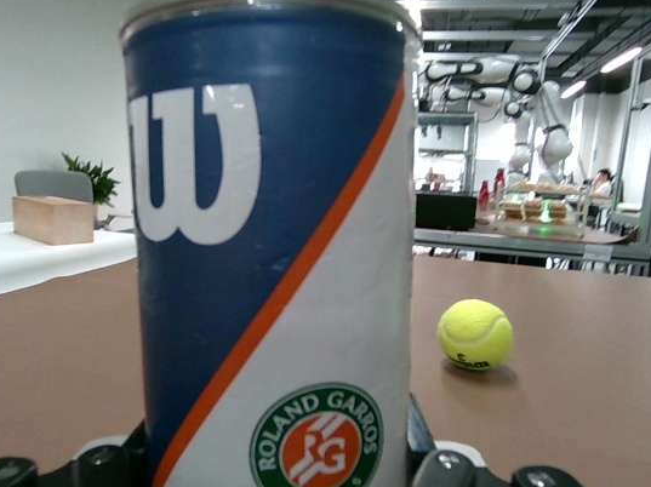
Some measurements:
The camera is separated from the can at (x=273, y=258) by 3 inches.
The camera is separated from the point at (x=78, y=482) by 4 inches.
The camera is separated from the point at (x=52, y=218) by 41 inches.
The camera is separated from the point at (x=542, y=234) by 68 inches.
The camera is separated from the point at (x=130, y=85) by 4 inches.
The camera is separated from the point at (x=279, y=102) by 3 inches.
